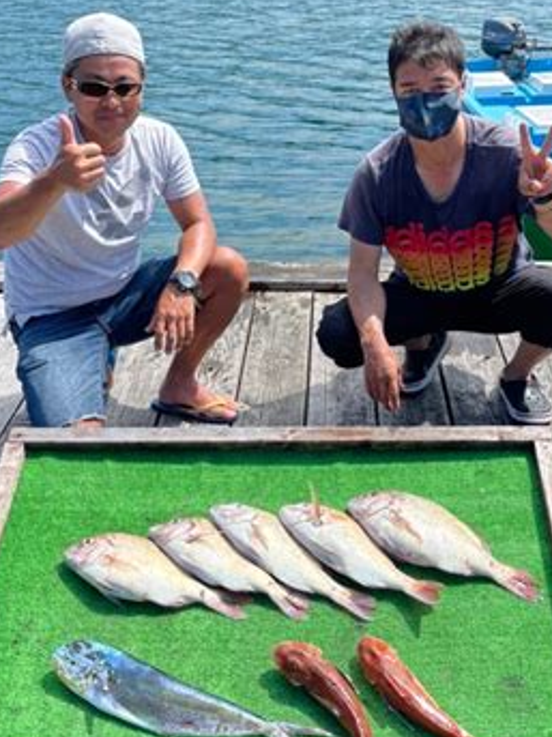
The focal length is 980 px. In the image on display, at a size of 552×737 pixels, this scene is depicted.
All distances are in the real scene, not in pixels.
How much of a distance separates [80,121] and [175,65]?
17634 millimetres

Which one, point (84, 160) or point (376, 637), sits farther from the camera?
point (84, 160)

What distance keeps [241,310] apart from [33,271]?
4.55 feet

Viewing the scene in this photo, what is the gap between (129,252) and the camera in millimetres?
3538

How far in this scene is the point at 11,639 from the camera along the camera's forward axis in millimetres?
2416

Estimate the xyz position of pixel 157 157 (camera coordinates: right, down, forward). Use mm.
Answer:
(-419, -749, 3488)

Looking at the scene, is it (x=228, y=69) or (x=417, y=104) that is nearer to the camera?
(x=417, y=104)

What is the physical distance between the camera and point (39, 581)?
8.45 ft

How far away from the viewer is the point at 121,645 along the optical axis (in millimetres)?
2389

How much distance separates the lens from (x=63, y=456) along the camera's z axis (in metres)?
2.96

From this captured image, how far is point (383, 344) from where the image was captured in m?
3.17

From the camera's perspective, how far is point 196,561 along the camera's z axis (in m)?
2.57

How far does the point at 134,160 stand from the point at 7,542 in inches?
56.0

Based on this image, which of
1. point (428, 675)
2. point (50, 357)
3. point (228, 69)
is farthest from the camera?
point (228, 69)

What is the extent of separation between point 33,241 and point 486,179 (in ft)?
5.14

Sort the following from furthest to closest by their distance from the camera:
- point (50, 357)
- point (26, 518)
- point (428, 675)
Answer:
point (50, 357), point (26, 518), point (428, 675)

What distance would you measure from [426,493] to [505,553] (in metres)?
0.30

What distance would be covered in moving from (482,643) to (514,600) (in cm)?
17

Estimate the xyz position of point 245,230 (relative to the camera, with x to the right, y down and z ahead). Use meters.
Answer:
(-0.37, -1.69, 12.03)

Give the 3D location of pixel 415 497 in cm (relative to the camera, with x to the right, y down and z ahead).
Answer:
(39, 36, 271)

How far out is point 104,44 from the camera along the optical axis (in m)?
2.99

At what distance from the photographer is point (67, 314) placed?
3.46m
